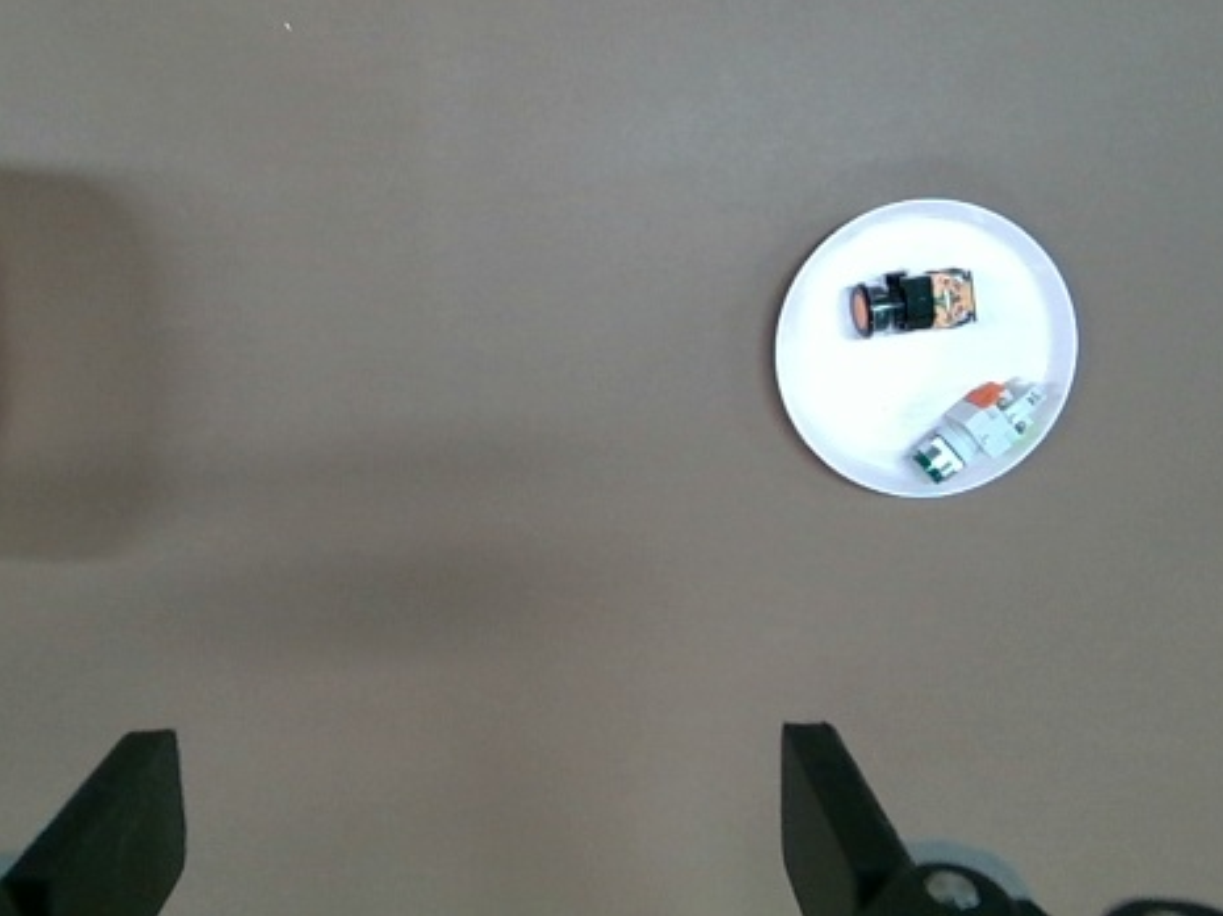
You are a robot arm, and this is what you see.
Is the white plate at (x=866, y=398) narrower than 300 millimeters or not? (yes/no) -> yes
If the camera stays put, does the white plate at (x=866, y=398) need to go right or left to end up horizontally centred? -> left
